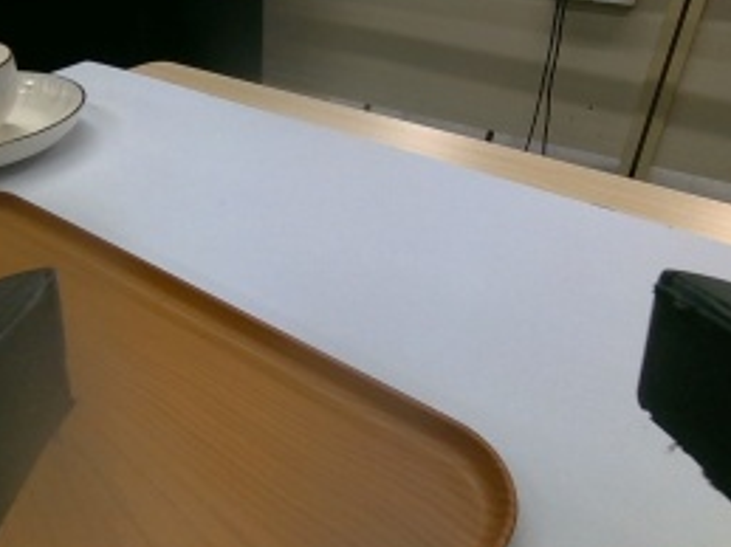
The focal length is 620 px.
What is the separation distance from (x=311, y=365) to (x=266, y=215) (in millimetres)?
147

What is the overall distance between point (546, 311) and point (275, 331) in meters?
0.140

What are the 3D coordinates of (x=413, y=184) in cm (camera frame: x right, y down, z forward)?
(3.2, -6.2, 43.4)

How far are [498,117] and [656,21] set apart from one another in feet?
1.206

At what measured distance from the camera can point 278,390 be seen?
0.264 meters

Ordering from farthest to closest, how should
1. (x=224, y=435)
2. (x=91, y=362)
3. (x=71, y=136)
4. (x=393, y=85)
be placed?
(x=393, y=85)
(x=71, y=136)
(x=91, y=362)
(x=224, y=435)

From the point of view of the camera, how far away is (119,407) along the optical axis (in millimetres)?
250

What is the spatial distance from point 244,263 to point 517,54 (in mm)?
1233

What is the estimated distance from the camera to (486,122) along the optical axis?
151.2 cm

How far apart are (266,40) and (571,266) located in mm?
1521

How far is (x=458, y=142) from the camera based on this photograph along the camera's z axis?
541mm

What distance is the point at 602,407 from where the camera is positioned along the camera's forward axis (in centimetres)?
27.5

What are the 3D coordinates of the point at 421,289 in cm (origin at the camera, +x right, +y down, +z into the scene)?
(2.9, 0.8, 33.5)

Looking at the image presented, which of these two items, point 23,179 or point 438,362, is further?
point 23,179

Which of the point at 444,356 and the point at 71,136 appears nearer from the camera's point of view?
the point at 444,356

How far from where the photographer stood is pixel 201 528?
0.687 ft

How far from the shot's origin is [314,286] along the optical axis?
332 mm

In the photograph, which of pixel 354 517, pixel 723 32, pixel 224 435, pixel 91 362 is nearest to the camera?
pixel 354 517

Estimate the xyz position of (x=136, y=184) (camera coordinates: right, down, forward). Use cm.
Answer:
(-16.2, -6.3, 41.6)

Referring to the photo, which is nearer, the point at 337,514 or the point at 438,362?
the point at 337,514

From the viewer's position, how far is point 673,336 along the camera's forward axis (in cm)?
8.5

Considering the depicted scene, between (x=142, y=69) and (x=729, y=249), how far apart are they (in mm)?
620

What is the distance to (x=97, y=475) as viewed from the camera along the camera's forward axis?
0.730 feet
